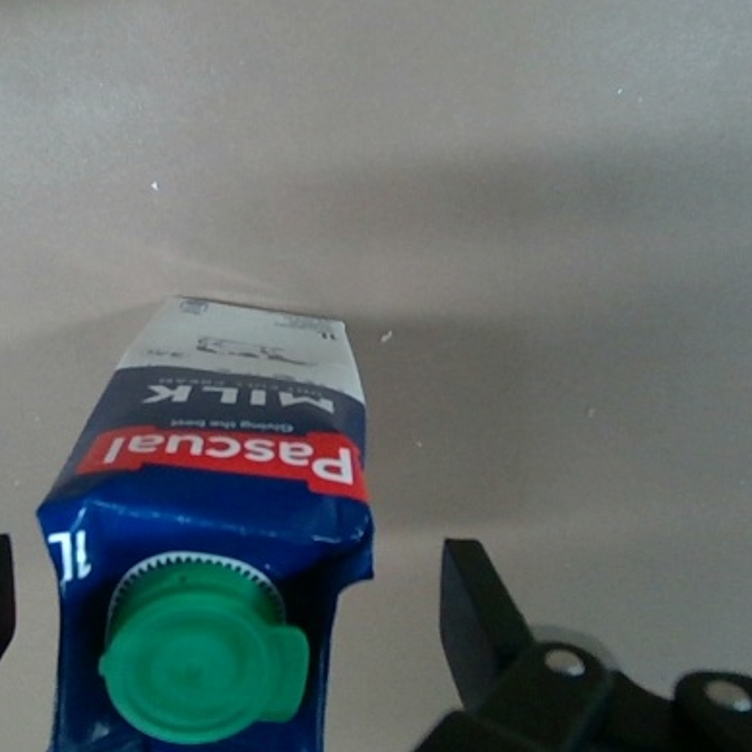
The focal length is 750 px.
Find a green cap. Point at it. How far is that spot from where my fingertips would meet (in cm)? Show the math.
Where the fingertips would meet: at (226, 584), depth ≈ 16.4 cm
Green cap: at (200, 661), depth ≈ 12.8 cm
Ahead = object depth - fingertip depth = 12.8 - 16.4 = -3.6 cm
Right of the fingertips ≈ -0.2 cm
Down from the fingertips ≈ 0.0 cm
Distance = √(ahead² + right² + down²) = √((-3.6)² + (-0.2)² + 0.0²) = 3.6 cm
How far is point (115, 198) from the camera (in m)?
0.307
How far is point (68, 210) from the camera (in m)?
0.308
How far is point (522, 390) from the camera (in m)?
0.323
